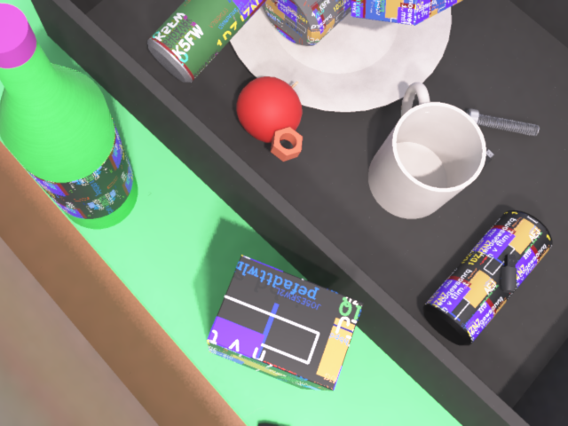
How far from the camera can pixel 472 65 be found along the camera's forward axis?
700 mm

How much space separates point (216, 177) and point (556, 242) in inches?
13.79

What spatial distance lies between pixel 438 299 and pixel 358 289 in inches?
4.31

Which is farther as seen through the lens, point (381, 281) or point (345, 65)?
point (345, 65)

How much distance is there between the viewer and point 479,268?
590mm

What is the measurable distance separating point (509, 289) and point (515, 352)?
0.088 m

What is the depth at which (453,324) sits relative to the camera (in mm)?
573

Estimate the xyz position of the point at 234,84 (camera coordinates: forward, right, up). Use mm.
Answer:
(666, -51, 133)

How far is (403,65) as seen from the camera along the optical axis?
678 mm

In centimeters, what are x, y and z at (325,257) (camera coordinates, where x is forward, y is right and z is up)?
(51.8, 3.3, -3.6)

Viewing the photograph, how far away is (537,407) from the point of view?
567 mm

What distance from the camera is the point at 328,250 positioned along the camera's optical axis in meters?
0.510

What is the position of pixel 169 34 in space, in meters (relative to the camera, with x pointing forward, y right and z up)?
(0.557, -0.099, 0.156)

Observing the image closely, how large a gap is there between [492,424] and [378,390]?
112 mm

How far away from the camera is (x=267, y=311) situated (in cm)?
44.3

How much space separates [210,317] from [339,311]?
193 millimetres

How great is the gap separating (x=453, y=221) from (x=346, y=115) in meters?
0.153

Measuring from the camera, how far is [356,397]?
0.600m

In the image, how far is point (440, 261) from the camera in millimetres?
639
